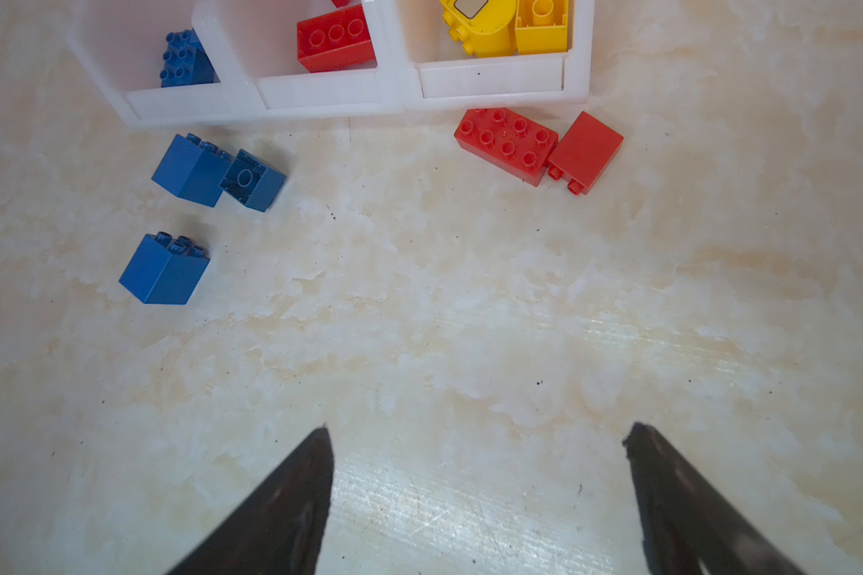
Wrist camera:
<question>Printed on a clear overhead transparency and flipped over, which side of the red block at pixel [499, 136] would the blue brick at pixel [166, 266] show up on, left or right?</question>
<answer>right</answer>
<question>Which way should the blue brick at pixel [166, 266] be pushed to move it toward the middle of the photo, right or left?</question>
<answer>right</answer>
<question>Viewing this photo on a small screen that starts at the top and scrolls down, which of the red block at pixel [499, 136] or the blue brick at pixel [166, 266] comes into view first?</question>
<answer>the red block</answer>
